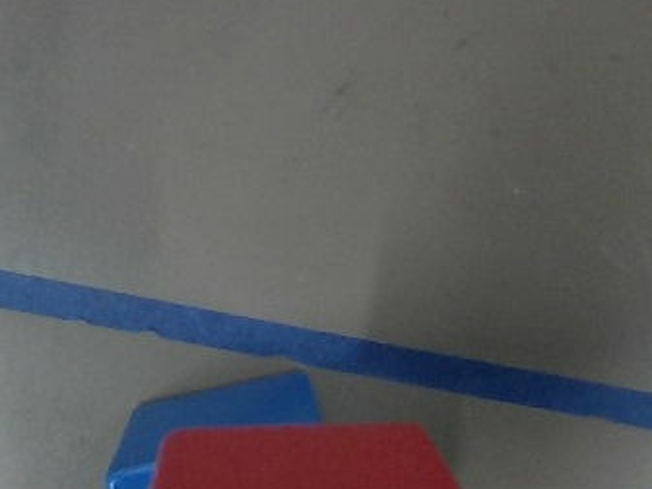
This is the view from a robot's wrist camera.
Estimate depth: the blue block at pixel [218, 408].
22 centimeters

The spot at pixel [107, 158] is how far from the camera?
23 centimeters

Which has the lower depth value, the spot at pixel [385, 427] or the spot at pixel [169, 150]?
the spot at pixel [385, 427]

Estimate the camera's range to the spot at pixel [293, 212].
23 centimeters

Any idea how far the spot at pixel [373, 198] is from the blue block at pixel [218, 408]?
7 centimeters

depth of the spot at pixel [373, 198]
24 centimeters

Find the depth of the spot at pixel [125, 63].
23 centimeters

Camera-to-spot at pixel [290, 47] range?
23 centimeters

